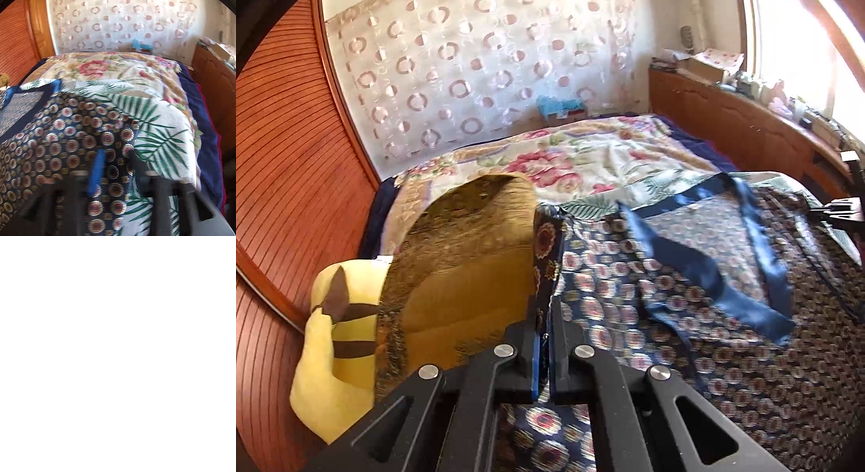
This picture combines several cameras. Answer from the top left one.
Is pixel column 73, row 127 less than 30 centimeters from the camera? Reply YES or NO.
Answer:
YES
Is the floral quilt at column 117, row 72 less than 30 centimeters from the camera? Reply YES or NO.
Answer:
NO
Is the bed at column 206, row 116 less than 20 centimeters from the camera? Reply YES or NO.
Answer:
NO
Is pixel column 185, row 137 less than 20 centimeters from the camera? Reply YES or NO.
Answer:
YES
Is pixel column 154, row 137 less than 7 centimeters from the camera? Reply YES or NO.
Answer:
NO
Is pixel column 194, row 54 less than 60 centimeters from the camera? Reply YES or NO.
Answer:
NO
